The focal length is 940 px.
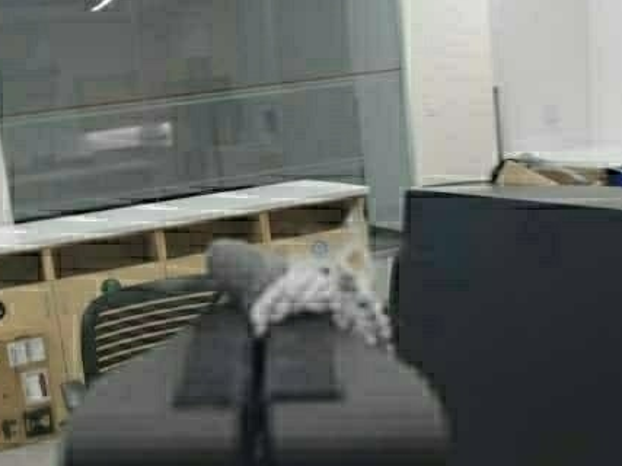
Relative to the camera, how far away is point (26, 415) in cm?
344.8

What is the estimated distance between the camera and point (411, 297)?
50.6 centimetres

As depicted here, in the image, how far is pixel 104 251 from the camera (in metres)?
3.561

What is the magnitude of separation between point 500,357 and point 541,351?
0.91 inches

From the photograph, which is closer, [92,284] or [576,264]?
[576,264]

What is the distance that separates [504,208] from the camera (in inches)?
18.34

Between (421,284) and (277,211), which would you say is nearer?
(421,284)

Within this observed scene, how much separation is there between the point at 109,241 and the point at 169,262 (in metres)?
0.242

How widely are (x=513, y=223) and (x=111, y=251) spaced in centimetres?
322.6

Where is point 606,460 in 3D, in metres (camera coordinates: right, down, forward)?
(0.139, 0.108, 0.437)

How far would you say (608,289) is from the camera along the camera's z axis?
43.2 centimetres

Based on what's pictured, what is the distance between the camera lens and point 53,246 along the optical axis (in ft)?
11.451

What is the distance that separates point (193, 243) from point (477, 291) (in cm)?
322.5

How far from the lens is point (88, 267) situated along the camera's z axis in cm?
354.9

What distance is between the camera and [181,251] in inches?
143.28

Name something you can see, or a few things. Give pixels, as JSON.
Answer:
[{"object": "cloth", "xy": [303, 294]}]

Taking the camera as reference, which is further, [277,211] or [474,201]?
[277,211]

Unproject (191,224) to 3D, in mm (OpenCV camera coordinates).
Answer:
(-467, -32, 3640)
